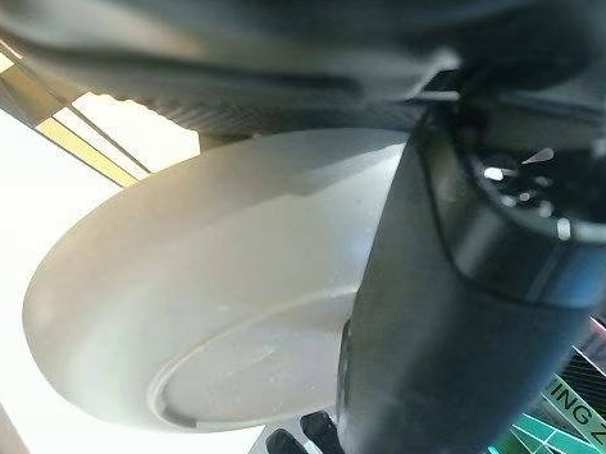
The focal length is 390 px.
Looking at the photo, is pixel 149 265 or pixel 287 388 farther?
pixel 287 388

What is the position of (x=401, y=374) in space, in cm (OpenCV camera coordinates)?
(2.0, 2.9, 7.4)

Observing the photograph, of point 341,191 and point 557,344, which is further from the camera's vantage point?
point 341,191

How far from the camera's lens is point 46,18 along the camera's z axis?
0.056m

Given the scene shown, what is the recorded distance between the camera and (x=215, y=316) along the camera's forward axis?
10.5 cm

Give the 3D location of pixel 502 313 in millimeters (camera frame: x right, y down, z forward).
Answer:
(31, 13, 57)

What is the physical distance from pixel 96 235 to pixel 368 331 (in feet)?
0.254

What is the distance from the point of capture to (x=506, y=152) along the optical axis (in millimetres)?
57

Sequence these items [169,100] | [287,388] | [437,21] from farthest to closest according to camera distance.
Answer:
[287,388] → [169,100] → [437,21]

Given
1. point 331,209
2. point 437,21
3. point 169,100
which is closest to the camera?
point 437,21

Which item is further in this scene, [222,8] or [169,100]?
[169,100]

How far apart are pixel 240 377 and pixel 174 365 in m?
0.054

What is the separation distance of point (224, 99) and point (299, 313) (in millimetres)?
65

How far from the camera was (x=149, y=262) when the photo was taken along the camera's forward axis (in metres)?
0.106

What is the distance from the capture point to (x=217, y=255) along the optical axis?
0.102 meters

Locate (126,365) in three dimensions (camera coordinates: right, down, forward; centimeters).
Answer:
(-5.2, 4.1, 11.9)

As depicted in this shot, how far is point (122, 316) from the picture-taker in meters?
0.110

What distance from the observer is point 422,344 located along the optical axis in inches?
2.66

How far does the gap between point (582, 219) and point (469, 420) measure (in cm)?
4.7

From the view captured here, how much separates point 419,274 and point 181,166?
0.069m

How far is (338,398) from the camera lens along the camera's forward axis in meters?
0.106

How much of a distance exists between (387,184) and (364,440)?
6.3 centimetres

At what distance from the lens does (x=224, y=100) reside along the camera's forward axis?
0.070m
